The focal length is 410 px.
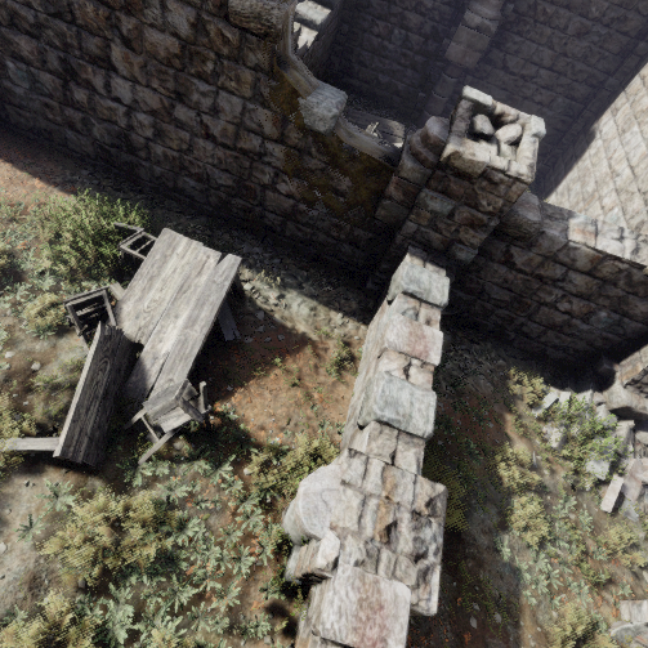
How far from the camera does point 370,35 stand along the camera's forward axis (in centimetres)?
1353

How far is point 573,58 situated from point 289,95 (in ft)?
36.8

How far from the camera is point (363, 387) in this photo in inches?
247

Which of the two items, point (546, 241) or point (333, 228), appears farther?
point (333, 228)

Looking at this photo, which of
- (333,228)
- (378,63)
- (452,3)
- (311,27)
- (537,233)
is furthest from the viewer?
(378,63)

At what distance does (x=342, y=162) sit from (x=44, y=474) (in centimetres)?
608

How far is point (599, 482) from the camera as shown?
737 cm

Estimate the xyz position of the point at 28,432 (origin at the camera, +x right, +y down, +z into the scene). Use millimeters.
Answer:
(-3608, 1325, 5019)

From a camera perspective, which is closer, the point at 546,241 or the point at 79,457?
the point at 79,457

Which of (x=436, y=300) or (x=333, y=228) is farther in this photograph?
(x=333, y=228)

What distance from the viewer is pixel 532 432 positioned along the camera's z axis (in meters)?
7.70

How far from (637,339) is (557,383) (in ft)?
5.39

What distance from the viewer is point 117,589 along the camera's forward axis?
444cm

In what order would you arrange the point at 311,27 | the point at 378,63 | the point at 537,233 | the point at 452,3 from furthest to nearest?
the point at 378,63 > the point at 452,3 > the point at 311,27 > the point at 537,233

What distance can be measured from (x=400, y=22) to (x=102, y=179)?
1062 cm

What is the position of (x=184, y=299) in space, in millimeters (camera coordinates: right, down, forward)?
(-2098, -367, 6222)

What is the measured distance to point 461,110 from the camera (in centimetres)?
627

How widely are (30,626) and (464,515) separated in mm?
5474

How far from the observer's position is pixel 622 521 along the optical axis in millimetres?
7057

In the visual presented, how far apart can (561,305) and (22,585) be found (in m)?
8.96

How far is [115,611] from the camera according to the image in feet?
14.0

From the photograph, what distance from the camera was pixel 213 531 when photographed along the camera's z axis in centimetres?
506

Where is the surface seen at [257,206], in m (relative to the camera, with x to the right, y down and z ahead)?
(-1.30, -2.28, 8.05)
